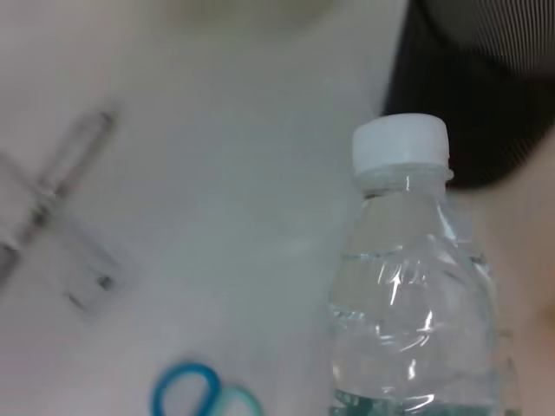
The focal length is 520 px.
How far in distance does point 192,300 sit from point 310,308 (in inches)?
2.29

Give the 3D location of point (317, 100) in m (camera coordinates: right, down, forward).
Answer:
(0.019, -0.060, 0.289)

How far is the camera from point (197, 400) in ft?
0.802

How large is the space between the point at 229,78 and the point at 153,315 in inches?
5.32

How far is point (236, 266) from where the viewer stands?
26.4 cm

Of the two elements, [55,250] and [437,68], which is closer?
[437,68]

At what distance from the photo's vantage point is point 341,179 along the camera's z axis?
0.275 metres

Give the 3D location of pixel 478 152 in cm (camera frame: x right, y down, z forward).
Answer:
(8.5, -2.5, 23.1)

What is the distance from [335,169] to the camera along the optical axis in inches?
10.89

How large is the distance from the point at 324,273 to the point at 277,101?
0.099 metres

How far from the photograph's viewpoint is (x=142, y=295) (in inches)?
10.30

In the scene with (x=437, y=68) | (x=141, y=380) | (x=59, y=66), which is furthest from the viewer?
(x=59, y=66)

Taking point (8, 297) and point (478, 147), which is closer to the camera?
point (478, 147)

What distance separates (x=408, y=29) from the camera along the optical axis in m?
0.203

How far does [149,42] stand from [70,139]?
73 mm

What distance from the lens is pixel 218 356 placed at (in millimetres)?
251

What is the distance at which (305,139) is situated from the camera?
28.2 centimetres

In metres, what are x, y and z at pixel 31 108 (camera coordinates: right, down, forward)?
(-0.141, -0.056, 0.297)

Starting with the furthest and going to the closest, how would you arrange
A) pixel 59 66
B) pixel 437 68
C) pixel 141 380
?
pixel 59 66, pixel 141 380, pixel 437 68

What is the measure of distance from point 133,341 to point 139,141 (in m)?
0.106

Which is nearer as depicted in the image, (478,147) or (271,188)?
(478,147)

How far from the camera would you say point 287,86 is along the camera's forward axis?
0.960ft

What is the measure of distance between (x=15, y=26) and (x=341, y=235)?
0.752 ft
